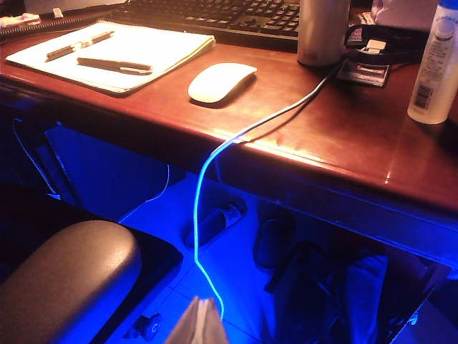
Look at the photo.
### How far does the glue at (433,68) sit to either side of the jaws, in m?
Right 0.192 metres.

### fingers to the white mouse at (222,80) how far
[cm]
36.0 centimetres.

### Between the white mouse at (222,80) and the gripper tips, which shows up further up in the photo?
The white mouse at (222,80).

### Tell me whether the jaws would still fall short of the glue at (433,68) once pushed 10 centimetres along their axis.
Yes.

